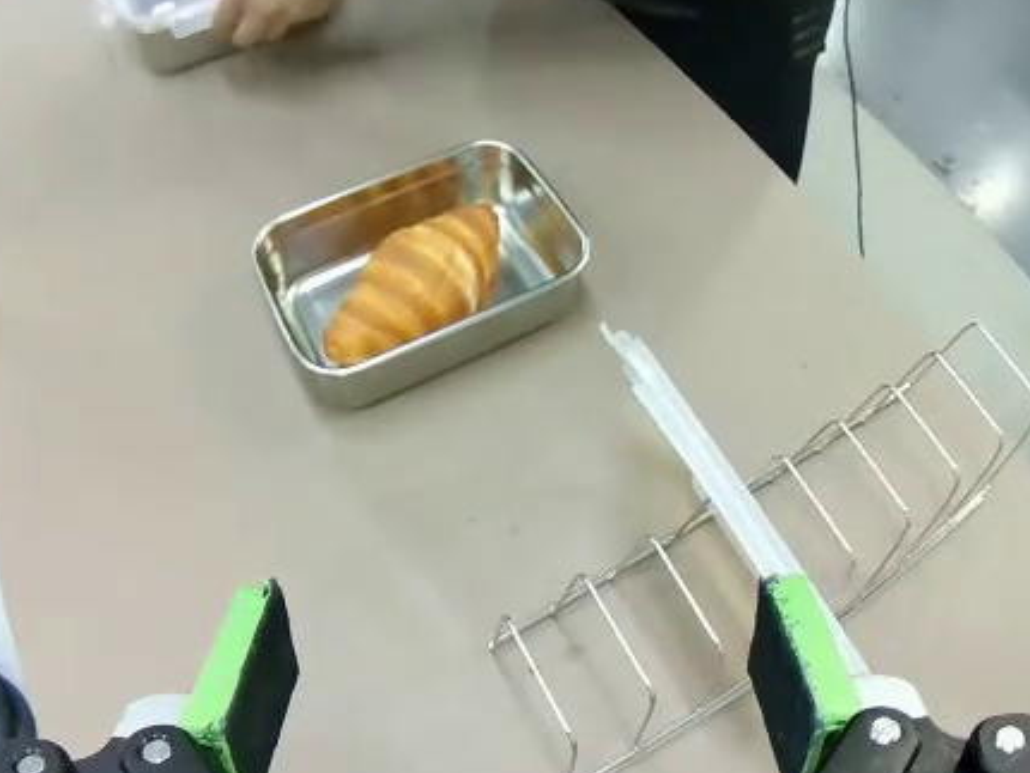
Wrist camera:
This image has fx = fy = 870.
the croissant at (427, 276) actual length - 103 mm
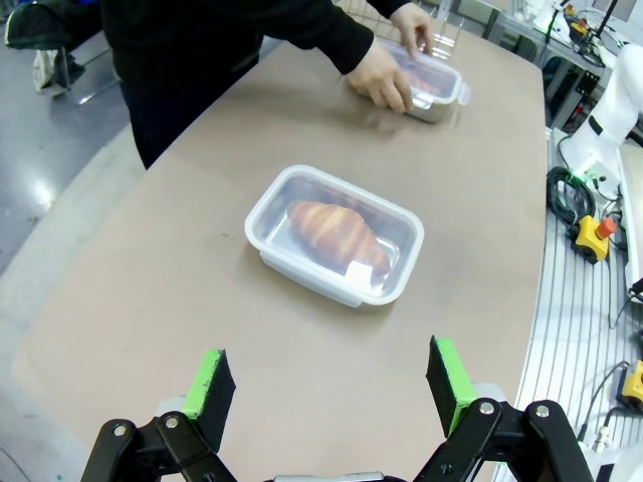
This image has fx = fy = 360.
the container at (299, 240) actual length - 206 mm
